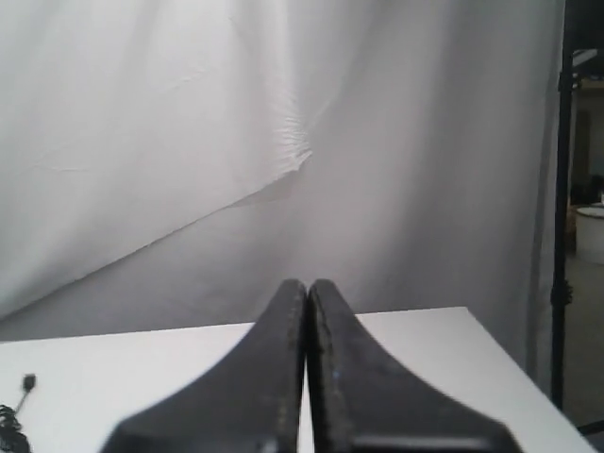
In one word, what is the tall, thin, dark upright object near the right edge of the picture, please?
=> Pole
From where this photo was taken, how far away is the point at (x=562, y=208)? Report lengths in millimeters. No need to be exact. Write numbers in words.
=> Eight hundred eighty-eight millimetres
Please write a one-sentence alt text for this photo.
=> A dark gripper reaches over a mostly bare white tabletop in front of a pale hanging backdrop.
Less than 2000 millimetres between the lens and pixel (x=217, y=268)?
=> Yep
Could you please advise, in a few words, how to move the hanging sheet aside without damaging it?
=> Grip an edge and pull gently.
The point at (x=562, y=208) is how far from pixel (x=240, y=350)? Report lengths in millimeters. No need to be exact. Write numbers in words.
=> Nine hundred fifty-three millimetres
